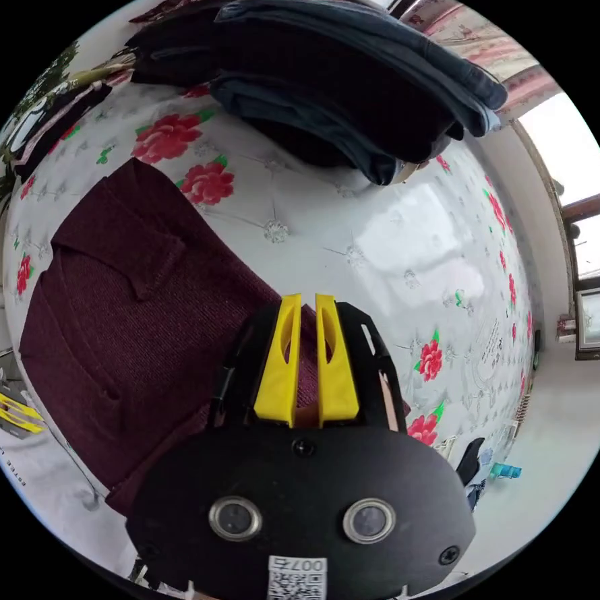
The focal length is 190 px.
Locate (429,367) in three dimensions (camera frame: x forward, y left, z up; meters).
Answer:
(0.306, -0.255, -0.132)

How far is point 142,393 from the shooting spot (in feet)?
0.555

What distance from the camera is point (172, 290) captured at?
19.7 cm

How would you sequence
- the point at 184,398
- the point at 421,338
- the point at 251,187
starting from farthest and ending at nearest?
the point at 421,338 → the point at 251,187 → the point at 184,398

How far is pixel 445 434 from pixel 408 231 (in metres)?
0.498

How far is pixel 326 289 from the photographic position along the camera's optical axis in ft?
0.852

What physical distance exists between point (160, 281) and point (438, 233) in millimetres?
526

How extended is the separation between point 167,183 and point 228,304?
0.200 m

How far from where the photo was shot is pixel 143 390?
0.170 meters

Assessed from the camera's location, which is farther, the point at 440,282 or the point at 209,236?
the point at 440,282

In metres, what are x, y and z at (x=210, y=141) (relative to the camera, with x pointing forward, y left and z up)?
(0.233, 0.151, 0.269)

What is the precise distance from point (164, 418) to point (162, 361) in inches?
3.01

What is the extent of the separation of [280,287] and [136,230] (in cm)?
21.2

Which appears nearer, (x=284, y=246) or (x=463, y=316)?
(x=284, y=246)

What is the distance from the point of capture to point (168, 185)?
7.80 inches

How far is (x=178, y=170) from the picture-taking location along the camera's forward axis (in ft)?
0.713

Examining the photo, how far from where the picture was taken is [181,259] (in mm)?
200

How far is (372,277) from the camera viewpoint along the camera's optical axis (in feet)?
0.930

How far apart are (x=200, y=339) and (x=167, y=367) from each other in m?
0.056

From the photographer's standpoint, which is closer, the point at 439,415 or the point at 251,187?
the point at 251,187

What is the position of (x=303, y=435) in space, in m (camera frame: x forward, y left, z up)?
(0.047, -0.001, -0.039)

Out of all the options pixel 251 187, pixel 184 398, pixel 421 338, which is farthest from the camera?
pixel 421 338

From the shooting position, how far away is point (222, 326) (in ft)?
0.688
